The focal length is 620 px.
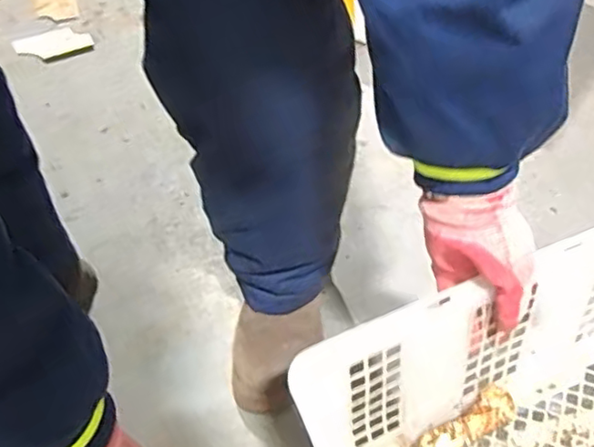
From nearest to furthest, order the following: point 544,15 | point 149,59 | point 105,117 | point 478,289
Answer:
point 544,15 < point 478,289 < point 149,59 < point 105,117

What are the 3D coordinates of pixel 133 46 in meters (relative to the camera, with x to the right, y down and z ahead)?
(-0.317, -0.345, 1.264)

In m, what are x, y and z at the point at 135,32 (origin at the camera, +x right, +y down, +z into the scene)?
(-0.321, -0.383, 1.295)

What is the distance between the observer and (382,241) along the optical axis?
0.887 metres

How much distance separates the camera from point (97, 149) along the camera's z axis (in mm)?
1067

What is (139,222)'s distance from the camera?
95.9 cm

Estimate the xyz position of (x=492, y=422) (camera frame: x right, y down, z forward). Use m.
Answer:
(0.165, 0.169, 0.508)

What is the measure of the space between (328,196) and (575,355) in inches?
11.16

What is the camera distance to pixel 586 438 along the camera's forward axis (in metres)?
0.518

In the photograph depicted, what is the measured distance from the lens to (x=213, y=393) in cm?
77.0

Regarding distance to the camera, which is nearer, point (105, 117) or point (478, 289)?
point (478, 289)

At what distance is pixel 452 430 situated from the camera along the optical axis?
1.649 ft

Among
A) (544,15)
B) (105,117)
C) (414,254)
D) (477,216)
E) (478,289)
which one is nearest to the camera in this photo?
(544,15)

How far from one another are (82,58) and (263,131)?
87.8 cm

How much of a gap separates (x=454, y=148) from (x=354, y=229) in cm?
55.4

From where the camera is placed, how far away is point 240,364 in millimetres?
732

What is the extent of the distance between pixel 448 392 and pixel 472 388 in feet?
0.113

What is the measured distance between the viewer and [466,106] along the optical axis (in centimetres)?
31.8

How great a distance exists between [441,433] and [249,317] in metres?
0.311

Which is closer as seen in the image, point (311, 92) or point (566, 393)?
point (311, 92)

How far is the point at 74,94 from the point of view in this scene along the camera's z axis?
3.784ft

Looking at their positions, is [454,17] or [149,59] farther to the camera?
[149,59]

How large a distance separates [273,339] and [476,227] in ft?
1.293
